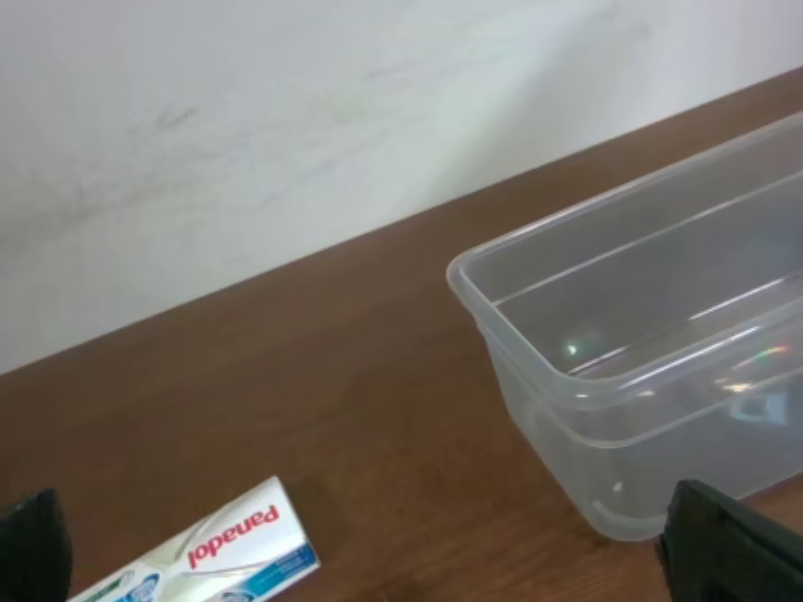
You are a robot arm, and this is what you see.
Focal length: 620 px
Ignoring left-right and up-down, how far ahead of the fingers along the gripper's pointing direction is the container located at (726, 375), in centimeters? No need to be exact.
11 centimeters forward.

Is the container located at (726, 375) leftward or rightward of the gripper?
Pretty sure it's right.

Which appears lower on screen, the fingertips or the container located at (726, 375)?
In the photo, the fingertips appear lower than the container located at (726, 375).

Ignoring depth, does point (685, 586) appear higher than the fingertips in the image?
No.

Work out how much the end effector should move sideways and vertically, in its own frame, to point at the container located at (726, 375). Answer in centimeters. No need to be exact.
It's 12 centimeters right and 5 centimeters down in the gripper's frame.

